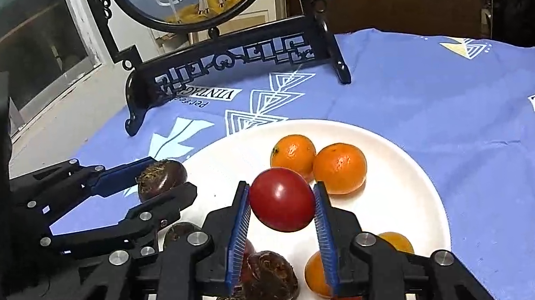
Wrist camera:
The glossy red round fruit located at column 281, row 198 is approximately 2.6 cm in width.
The real width of the orange located at column 338, row 164 is roughly 4.4 cm.
In the real scene, the round white plate located at column 398, row 198 and the black carved stand located at column 295, row 40 are separated by 31.2 cm, point to point.
